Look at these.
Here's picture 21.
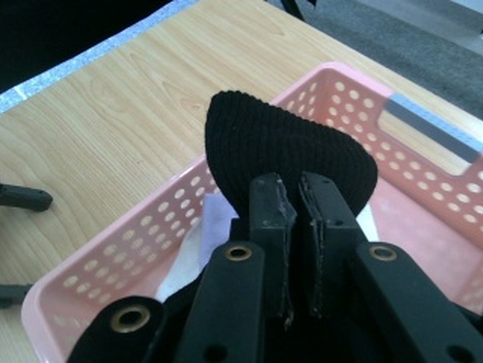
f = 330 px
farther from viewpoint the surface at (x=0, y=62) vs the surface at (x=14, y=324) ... surface at (x=0, y=62)
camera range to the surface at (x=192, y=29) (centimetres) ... 45.3
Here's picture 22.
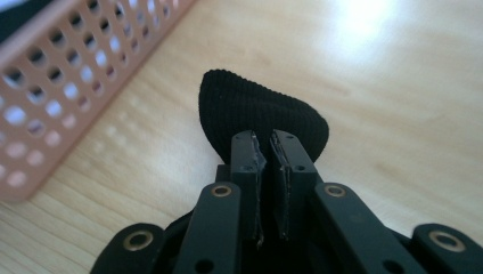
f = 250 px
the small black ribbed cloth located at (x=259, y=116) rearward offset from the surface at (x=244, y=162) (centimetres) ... 3.8
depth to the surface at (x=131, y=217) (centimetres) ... 16.5
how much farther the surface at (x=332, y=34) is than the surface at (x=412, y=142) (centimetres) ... 4.5
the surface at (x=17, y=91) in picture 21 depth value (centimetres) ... 127.2
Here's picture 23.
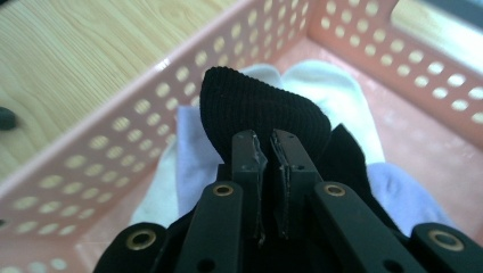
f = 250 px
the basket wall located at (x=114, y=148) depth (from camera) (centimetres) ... 14.5
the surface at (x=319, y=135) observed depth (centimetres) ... 12.3
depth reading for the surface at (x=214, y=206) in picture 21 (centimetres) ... 26.5
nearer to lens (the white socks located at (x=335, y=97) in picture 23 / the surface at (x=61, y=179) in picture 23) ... surface at (x=61, y=179) in picture 23
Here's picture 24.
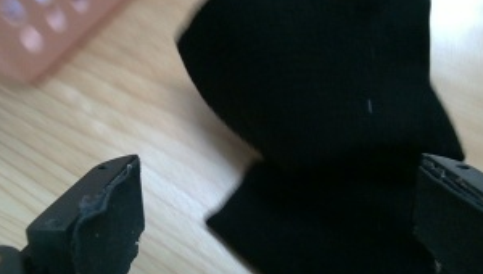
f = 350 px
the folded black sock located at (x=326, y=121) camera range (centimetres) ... 13.0
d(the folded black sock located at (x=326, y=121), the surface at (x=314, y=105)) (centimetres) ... 0.7
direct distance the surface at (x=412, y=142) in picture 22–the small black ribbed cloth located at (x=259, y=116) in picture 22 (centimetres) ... 14.1
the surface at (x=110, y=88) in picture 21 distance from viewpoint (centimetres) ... 40.7
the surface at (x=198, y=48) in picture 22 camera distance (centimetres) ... 22.5
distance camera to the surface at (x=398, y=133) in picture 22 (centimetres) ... 19.2
